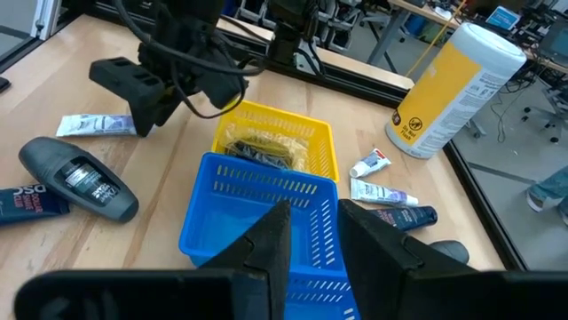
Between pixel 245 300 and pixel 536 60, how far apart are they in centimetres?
305.6

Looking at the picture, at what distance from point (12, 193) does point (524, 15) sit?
10.626ft

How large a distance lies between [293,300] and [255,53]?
455 mm

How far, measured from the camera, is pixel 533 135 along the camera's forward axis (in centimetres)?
318.3

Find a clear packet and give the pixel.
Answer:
(265,146)

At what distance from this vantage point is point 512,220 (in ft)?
6.548

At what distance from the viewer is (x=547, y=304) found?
0.035 m

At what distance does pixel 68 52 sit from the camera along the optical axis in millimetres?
423

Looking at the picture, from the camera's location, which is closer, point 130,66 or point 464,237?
point 130,66

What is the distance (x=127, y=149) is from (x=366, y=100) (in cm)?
47.7

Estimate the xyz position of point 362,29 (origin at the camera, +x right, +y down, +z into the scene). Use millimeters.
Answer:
(982, -1683, 3636)

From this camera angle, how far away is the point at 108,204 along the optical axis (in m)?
0.269

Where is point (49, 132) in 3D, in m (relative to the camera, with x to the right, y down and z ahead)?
(-0.270, -0.033, 0.324)

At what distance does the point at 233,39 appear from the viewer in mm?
579

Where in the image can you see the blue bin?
[256, 215]

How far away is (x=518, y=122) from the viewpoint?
10.825 feet

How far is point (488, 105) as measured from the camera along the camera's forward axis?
132.10 inches

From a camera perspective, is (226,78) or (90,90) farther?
(90,90)

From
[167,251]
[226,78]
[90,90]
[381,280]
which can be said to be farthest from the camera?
[90,90]
